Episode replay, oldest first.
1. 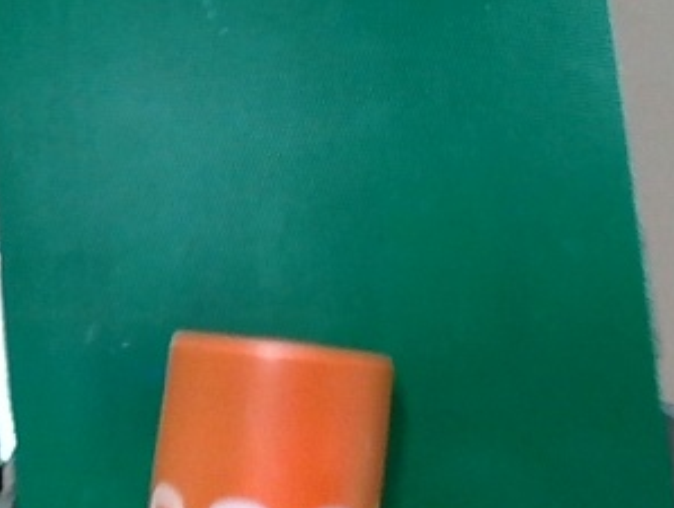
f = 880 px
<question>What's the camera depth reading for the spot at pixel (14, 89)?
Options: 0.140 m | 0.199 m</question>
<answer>0.199 m</answer>
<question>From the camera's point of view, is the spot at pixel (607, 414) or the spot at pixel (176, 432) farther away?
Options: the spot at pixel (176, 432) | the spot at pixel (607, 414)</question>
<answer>the spot at pixel (607, 414)</answer>
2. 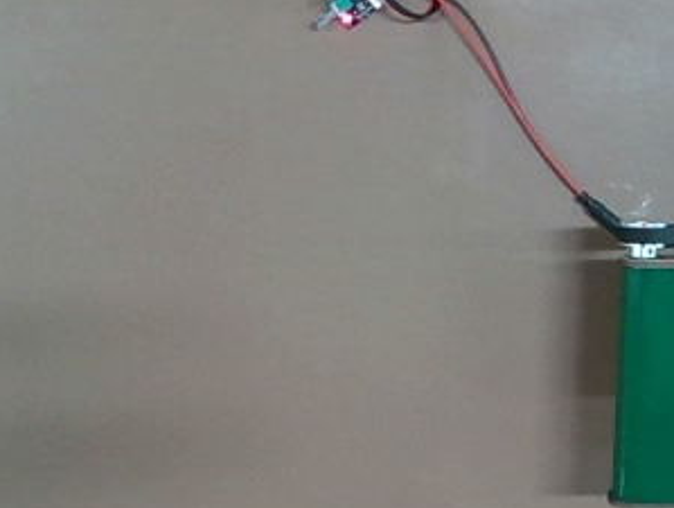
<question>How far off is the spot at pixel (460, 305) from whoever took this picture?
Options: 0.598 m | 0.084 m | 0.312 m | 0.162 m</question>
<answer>0.598 m</answer>
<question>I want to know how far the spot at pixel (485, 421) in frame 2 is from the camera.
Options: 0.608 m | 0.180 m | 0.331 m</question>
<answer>0.608 m</answer>
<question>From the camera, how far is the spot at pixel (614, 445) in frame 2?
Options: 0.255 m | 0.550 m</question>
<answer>0.550 m</answer>
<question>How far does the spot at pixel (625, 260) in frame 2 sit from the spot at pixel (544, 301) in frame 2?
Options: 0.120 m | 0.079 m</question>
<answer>0.079 m</answer>
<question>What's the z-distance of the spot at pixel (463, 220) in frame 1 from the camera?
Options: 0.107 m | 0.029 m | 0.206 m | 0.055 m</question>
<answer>0.206 m</answer>
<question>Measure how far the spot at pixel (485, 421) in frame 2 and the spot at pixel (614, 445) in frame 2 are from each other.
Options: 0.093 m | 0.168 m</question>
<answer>0.093 m</answer>
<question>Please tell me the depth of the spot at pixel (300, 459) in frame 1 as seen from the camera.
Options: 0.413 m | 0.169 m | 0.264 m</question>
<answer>0.169 m</answer>
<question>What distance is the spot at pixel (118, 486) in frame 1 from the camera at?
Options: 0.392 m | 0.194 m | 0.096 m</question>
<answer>0.194 m</answer>
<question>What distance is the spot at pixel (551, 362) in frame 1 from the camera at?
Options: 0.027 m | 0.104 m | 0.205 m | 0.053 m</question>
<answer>0.205 m</answer>
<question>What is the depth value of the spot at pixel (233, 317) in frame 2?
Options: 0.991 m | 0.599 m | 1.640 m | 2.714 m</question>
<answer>0.599 m</answer>
